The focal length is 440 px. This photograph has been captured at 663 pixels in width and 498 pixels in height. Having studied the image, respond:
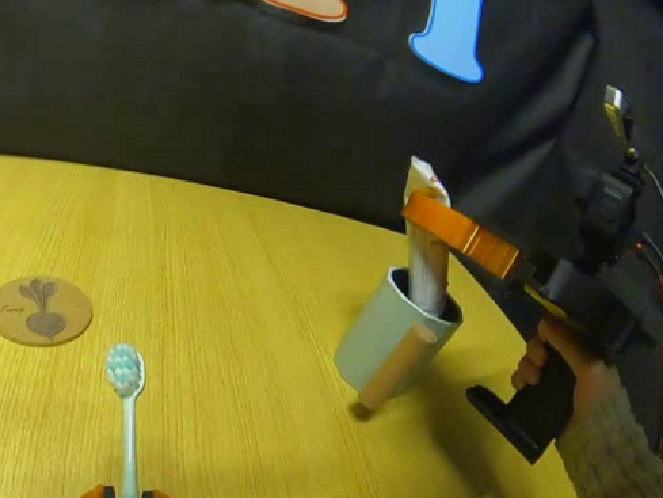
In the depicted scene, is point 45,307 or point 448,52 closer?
point 45,307

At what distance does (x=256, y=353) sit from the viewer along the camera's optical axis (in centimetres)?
34.0

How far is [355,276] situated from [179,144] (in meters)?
0.309

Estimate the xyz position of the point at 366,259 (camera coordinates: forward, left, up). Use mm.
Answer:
(623, -51, -16)

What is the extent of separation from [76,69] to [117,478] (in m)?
0.528

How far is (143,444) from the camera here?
0.217 metres

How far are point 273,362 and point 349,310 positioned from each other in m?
0.153

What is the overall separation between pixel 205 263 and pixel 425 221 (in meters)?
0.239

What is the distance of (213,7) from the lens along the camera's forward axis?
1.570ft

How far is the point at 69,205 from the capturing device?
1.400ft

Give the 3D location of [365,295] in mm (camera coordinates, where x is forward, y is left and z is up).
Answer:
(522, -42, -60)

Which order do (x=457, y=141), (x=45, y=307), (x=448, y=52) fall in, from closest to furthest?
1. (x=45, y=307)
2. (x=448, y=52)
3. (x=457, y=141)

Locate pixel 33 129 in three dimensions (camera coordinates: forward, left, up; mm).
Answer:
(460, 369, 202)

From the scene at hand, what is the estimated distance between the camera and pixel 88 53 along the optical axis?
442 millimetres

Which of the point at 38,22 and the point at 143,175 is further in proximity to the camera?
the point at 143,175

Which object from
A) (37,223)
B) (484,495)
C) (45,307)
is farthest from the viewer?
(37,223)

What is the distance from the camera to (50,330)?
0.844 feet

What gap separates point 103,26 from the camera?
43.2 centimetres

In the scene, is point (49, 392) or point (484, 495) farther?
point (484, 495)

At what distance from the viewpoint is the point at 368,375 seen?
34.8 cm

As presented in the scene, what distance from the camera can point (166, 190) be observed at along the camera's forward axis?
554 mm

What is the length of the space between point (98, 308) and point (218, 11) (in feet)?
1.495

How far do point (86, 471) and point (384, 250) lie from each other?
563mm
